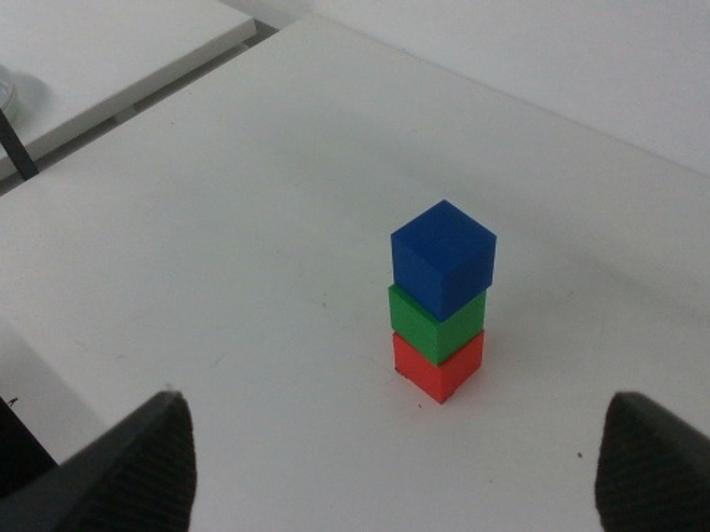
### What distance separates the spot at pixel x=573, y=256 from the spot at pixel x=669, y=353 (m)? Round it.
About 0.12 m apart.

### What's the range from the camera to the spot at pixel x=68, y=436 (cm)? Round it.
Estimated at 54 cm.

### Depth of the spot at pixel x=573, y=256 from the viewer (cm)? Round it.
61 cm.

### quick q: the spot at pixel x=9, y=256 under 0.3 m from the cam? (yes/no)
no

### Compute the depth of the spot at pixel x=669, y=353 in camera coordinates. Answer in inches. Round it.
21 in or so.

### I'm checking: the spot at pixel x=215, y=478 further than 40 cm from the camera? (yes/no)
yes

